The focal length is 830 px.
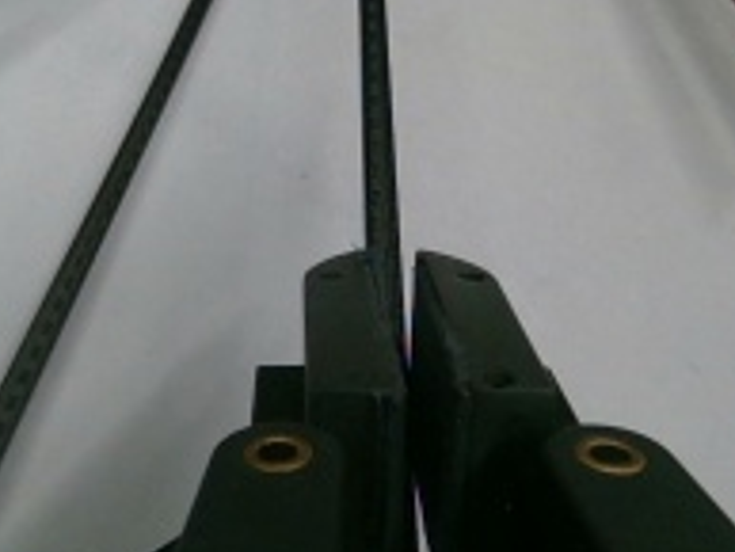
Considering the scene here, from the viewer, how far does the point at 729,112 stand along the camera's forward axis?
21.3 cm

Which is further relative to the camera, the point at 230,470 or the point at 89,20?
the point at 89,20

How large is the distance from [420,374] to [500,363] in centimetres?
1.3

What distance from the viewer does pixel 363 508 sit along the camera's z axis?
0.079 metres

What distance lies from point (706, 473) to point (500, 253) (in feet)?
0.191

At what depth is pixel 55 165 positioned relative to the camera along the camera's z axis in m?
0.170

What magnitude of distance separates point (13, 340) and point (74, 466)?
0.089 feet

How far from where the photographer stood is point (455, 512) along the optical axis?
0.262ft

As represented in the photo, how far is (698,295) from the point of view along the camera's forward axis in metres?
0.182

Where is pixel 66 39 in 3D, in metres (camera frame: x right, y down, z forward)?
(-0.070, -0.055, 0.187)

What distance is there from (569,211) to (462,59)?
0.049m

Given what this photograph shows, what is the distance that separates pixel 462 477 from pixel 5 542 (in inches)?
3.53

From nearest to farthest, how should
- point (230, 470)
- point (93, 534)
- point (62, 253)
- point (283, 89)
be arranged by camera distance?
point (230, 470), point (93, 534), point (62, 253), point (283, 89)

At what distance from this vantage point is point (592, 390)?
0.165m

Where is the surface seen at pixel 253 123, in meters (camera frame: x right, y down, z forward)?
(-0.026, -0.034, 0.184)

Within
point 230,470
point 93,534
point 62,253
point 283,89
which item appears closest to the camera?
point 230,470

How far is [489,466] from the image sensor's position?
78 millimetres

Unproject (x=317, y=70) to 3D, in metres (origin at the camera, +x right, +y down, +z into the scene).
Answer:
(-0.012, -0.049, 0.196)

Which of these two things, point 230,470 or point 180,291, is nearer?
point 230,470

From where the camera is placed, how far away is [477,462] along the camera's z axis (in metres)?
0.078

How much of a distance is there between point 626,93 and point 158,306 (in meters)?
0.128

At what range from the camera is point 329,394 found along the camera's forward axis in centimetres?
7.7

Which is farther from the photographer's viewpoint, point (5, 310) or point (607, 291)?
point (607, 291)
